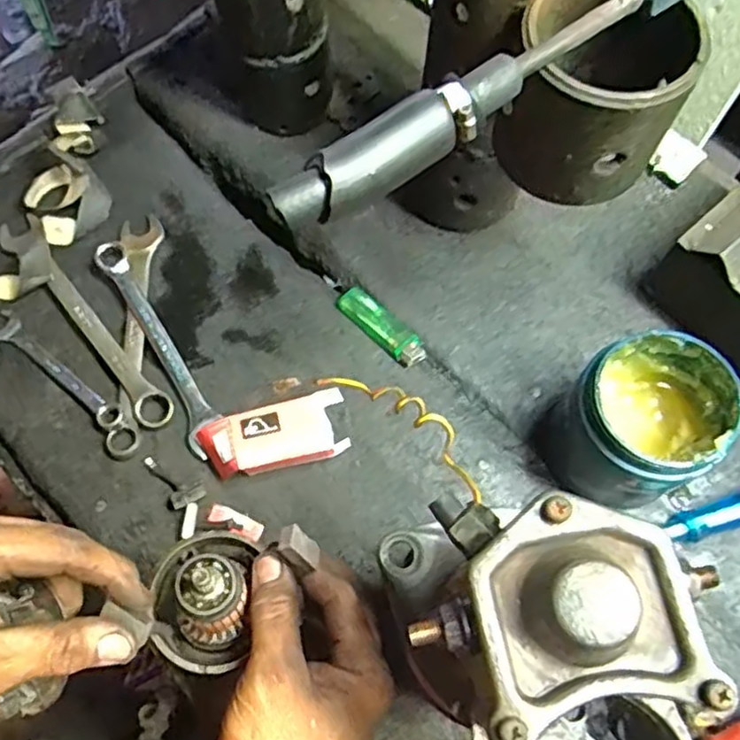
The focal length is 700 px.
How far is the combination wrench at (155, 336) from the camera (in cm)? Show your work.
Edges: (99, 246), (207, 458)
Actual span across the line of sight ≈ 18.5 cm
Span in pixels = √((207 − 99)² + (458 − 246)²) = 238 px
Distance = focal length × actual span / span in pixels = 700 × 18.5 / 238 = 54.4 cm
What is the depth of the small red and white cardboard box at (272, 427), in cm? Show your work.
Edges: (194, 438), (343, 401)
Actual span across the line of sight ≈ 11.0 cm
Span in pixels = √((343 − 194)² + (438 − 401)²) = 154 px
Distance = focal length × actual span / span in pixels = 700 × 11.0 / 154 = 50.0 cm
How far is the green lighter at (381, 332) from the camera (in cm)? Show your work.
Edges: (343, 293), (421, 361)
Actual span across the line of sight ≈ 8.0 cm
Span in pixels = √((421 − 343)² + (361 − 293)²) = 103 px
Distance = focal length × actual span / span in pixels = 700 × 8.0 / 103 = 54.4 cm
